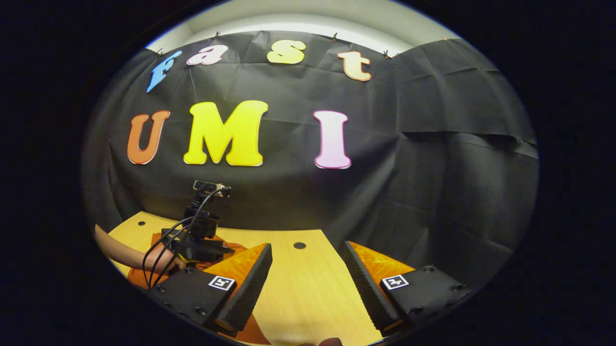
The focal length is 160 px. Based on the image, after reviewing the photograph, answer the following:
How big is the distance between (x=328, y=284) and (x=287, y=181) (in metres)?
0.496

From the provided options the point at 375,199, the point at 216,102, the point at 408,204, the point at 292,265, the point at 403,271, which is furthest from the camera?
the point at 375,199

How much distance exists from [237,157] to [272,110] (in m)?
0.285

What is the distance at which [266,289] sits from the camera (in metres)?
0.322

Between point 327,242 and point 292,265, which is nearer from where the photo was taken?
point 292,265

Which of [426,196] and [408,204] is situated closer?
[426,196]

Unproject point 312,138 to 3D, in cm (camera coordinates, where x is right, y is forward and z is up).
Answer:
(1.6, 68.3, 20.3)

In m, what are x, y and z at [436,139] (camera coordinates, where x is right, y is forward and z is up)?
(0.634, 0.549, 0.213)

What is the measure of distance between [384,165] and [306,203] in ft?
1.612

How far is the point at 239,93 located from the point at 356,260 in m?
0.791

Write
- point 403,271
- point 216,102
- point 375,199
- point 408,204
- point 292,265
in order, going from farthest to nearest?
1. point 375,199
2. point 408,204
3. point 216,102
4. point 292,265
5. point 403,271

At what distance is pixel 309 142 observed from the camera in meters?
0.681

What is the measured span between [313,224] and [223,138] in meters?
0.637

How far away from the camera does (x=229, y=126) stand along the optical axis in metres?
0.564

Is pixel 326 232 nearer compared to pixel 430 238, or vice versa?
pixel 430 238

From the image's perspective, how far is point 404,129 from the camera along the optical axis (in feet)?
2.306

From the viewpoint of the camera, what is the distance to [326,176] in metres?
0.720

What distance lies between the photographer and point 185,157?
1.679ft

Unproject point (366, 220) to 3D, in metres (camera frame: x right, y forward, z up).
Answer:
(0.348, 0.843, -0.298)

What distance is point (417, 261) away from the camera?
1.735 ft

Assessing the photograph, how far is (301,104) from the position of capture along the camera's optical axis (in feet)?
2.170

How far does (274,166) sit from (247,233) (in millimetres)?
388

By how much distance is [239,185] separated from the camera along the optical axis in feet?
1.982
